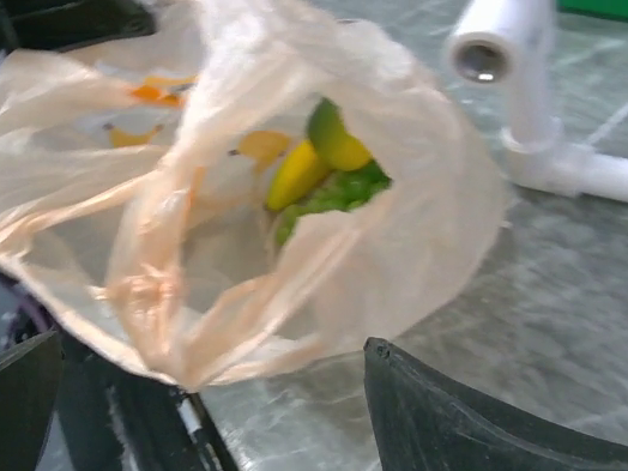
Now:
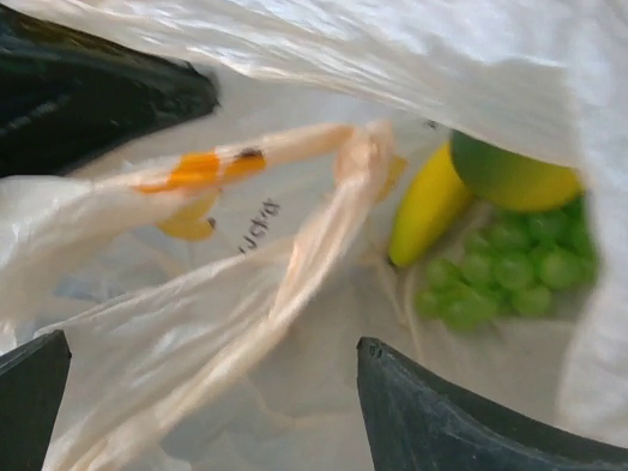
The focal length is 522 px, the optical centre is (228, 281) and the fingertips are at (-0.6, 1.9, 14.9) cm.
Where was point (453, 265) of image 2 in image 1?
[302, 209]
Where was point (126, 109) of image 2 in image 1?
[108, 20]
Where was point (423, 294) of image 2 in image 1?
[281, 228]
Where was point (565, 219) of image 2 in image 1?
[368, 183]
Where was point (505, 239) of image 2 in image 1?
[333, 191]
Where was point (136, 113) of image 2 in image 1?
[112, 23]
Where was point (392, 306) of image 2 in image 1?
[262, 237]
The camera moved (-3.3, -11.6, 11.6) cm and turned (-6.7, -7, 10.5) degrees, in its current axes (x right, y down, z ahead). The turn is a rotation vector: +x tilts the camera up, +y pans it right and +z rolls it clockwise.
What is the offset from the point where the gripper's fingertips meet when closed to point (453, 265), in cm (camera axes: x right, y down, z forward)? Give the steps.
Match in image 1: (302, 209)
Lens distortion: small
Corrected for the turn = (302, 209) rotated by (6.7, 7, -10.5) degrees = (350, 124)
Parallax in y = 124 − 265 = -141 px
Pixels from centre = 124 − 281 = -157 px
Depth = (focal length × move down − pixels from centre × move ahead) ÷ parallax = (522 × (-11.6) − (-157) × 11.6) ÷ (-141) = (-6055.2 − (-1821.2)) ÷ (-141) = -4234 ÷ (-141) = 30.0 cm
Right of the camera = (x − centre x) × depth ÷ focal length = (453 − 228) × 30.0 ÷ 522 = 12.9 cm
Down from the camera = (y − centre y) × depth ÷ focal length = (265 − 281) × 30.0 ÷ 522 = -0.9 cm
From the fingertips = (right, down, depth) − fingertips = (12.9, -0.9, 30.0) − (-0.6, 1.9, 14.9) = (13.5, -2.8, 15.1) cm
Between the fingers? no
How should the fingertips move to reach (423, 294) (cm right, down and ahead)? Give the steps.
Match in image 1: (281, 228)
Lens distortion: small
Corrected for the turn = (281, 228) rotated by (6.7, 7, -10.5) degrees = (331, 149)
Parallax in y = 149 − 294 = -145 px
Pixels from centre = 149 − 281 = -132 px
Depth = (focal length × move down − pixels from centre × move ahead) ÷ parallax = (522 × (-11.6) − (-132) × 11.6) ÷ (-145) = (-6055.2 − (-1531.2)) ÷ (-145) = -4524 ÷ (-145) = 31.2 cm
Right of the camera = (x − centre x) × depth ÷ focal length = (423 − 228) × 31.2 ÷ 522 = 11.7 cm
Down from the camera = (y − centre y) × depth ÷ focal length = (294 − 281) × 31.2 ÷ 522 = 0.8 cm
From the fingertips = (right, down, depth) − fingertips = (11.7, 0.8, 31.2) − (-0.6, 1.9, 14.9) = (12.3, -1.1, 16.3) cm
Between the fingers? no
